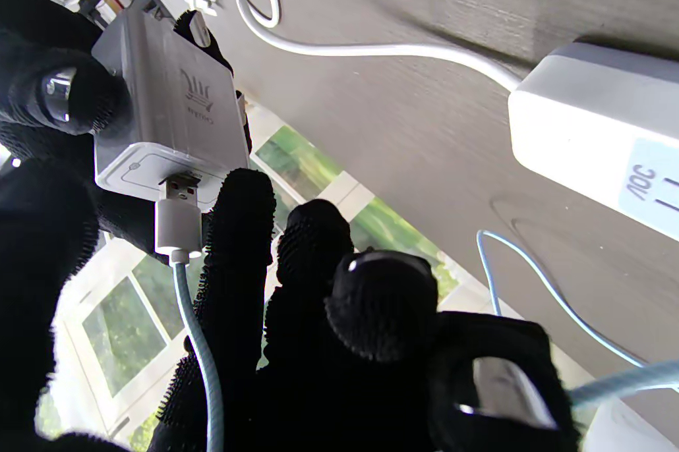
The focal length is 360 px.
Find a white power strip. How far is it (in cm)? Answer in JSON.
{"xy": [621, 156], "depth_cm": 11.6}
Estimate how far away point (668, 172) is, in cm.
10.6
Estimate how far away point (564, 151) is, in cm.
13.6
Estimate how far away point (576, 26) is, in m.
0.129
